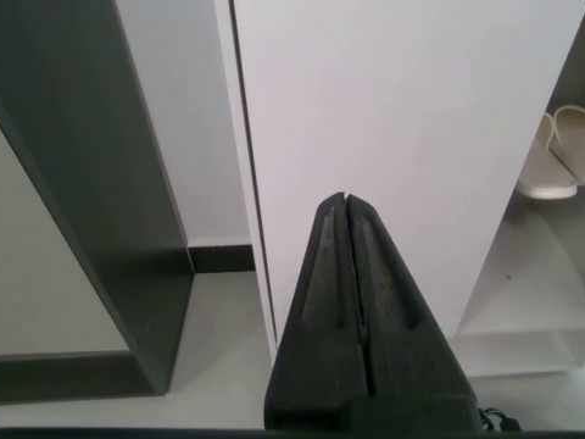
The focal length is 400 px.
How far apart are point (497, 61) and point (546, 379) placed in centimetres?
57.6

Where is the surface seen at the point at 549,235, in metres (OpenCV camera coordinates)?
(0.434, 0.028, 0.667)

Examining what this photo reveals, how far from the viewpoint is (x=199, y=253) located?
0.804 meters

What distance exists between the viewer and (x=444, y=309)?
0.497 meters

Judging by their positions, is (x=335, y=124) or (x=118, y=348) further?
(x=118, y=348)

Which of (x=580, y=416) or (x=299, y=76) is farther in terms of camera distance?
(x=580, y=416)

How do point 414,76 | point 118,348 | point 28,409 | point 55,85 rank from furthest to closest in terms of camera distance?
point 28,409 → point 118,348 → point 55,85 → point 414,76

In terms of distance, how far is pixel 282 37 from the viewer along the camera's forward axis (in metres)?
0.288

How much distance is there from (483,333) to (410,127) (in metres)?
0.368

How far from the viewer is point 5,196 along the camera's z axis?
37.8 cm

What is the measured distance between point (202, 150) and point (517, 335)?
1.967ft

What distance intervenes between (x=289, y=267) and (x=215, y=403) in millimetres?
330

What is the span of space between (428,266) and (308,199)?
165 mm

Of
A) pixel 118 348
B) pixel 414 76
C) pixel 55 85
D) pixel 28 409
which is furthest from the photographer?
pixel 28 409

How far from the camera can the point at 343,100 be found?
1.044ft

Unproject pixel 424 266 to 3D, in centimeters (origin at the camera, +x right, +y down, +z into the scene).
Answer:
(14.6, 5.2, 44.4)

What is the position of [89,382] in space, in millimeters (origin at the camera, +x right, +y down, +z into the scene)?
(-309, 248, 628)

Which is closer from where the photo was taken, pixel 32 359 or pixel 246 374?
pixel 32 359

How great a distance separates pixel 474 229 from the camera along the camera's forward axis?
40.7 centimetres

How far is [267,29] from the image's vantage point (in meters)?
0.284

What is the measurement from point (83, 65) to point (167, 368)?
45.8 cm

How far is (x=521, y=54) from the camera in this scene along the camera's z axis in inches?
11.50

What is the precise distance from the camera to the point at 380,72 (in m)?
0.304
